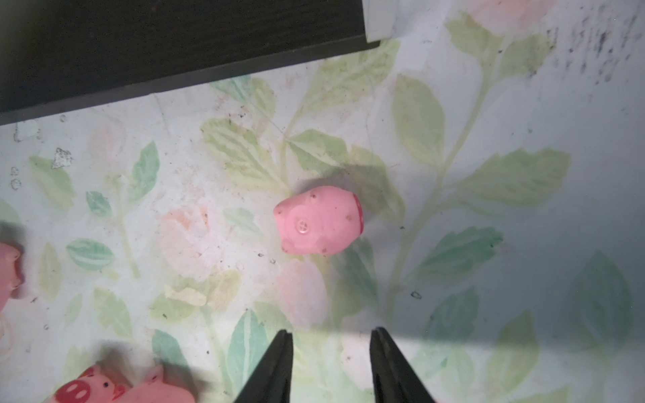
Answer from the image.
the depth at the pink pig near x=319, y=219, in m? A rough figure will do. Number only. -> 0.10
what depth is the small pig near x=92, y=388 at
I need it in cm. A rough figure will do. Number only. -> 13
